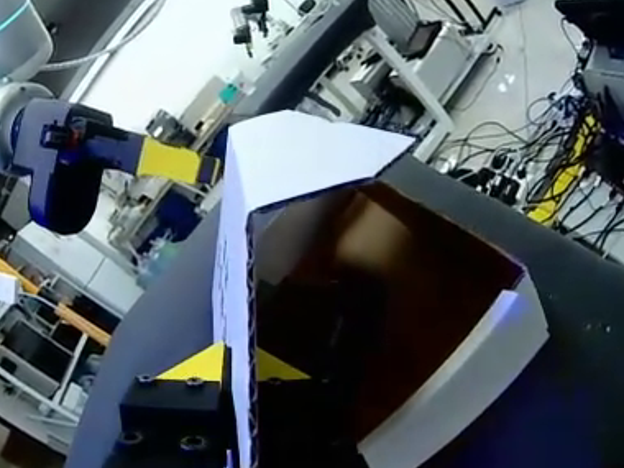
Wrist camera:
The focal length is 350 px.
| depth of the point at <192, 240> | 2.1 feet |
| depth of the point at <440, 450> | 0.3 feet |
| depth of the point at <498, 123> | 4.3 feet |
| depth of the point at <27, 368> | 6.6 feet |
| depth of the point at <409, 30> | 5.3 feet |
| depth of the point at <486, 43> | 5.1 feet |
